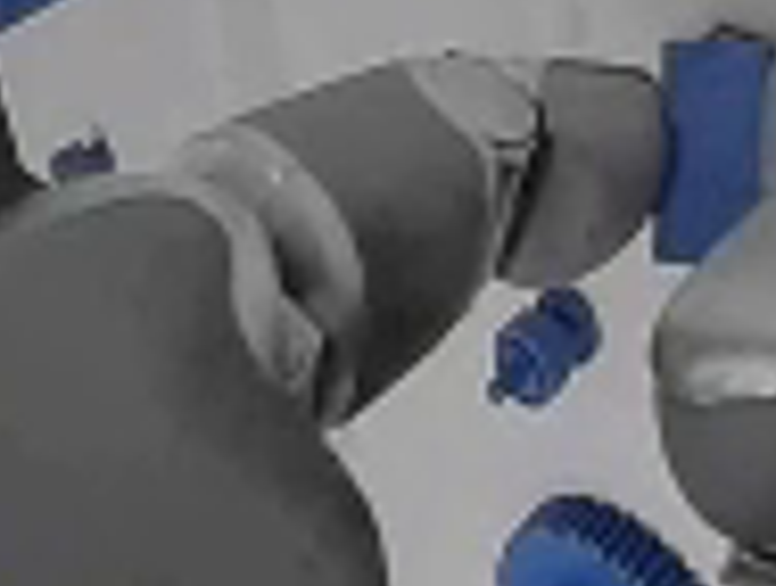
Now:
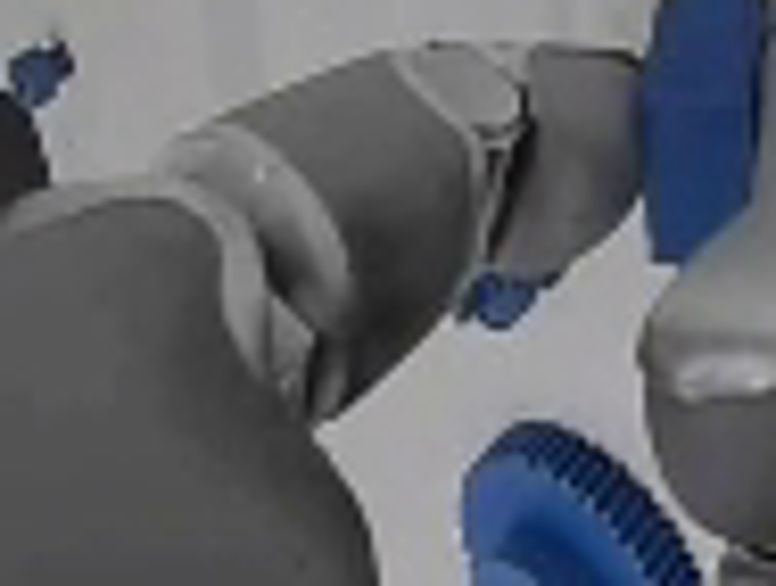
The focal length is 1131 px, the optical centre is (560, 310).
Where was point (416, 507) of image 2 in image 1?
[449, 568]
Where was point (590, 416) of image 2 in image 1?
[623, 486]
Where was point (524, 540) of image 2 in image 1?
out of view
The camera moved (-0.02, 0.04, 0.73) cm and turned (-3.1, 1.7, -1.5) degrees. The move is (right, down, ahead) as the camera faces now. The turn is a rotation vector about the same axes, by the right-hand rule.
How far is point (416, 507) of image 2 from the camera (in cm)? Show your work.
Match in image 1: (449, 568)
Lens distortion: too large to triangulate
Estimated depth ≈ 26.9 cm
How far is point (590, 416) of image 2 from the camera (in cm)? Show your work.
Match in image 1: (623, 486)
Lens distortion: too large to triangulate
Estimated depth ≈ 20.2 cm
